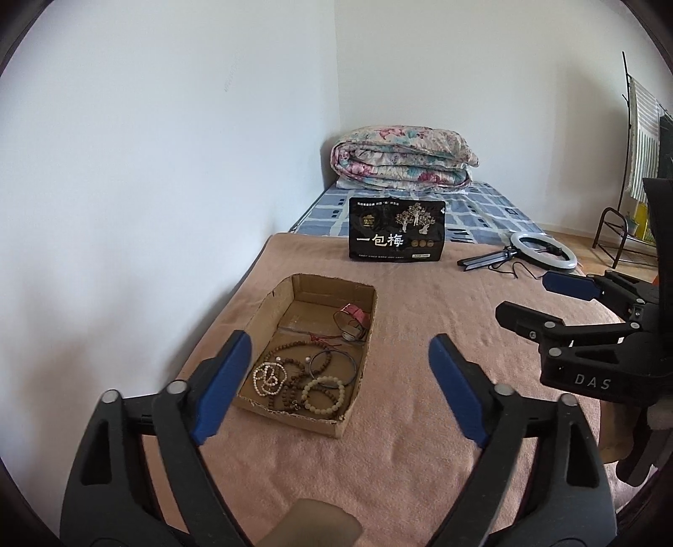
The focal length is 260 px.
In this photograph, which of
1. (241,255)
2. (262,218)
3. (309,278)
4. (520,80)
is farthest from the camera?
(520,80)

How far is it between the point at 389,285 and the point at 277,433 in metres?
0.372

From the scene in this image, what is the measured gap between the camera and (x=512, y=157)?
1.390 meters

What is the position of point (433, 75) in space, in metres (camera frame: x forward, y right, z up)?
(1.249, 0.616, 1.213)

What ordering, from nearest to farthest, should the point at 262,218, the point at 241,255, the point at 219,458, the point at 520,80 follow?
the point at 219,458 → the point at 241,255 → the point at 262,218 → the point at 520,80

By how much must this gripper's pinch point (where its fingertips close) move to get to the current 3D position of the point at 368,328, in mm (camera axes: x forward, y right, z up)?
(253, 48, -62)

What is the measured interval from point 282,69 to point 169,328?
798mm

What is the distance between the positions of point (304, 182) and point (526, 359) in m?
0.941

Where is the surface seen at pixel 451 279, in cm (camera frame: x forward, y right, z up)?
(55.1, 25.9, -3.3)

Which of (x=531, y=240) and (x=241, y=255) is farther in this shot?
(x=531, y=240)

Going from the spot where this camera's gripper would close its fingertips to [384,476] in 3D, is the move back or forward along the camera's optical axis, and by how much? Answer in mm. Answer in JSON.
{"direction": "forward", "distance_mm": 91}

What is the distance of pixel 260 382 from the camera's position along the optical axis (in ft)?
1.100

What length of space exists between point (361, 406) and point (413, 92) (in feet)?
5.619

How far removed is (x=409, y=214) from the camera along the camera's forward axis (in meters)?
0.585

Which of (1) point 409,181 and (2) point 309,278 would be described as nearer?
(2) point 309,278

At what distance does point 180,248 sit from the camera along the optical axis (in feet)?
1.264

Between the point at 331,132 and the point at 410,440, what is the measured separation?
1.464m

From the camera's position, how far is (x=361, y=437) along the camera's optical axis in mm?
271

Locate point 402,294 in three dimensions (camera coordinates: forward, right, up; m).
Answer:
(0.516, 0.133, -0.060)

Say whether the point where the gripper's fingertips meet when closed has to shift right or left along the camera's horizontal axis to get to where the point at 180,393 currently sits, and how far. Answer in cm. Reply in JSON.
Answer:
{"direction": "left", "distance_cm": 5.4}

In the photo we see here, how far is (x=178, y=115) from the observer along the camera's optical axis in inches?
12.56

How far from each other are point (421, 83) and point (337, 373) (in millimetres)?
1708

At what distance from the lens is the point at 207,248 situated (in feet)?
1.508

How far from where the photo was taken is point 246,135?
544 mm

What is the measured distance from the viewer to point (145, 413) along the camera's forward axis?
0.061 meters

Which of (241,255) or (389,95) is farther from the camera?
(389,95)

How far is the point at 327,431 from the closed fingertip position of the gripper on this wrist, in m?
0.197
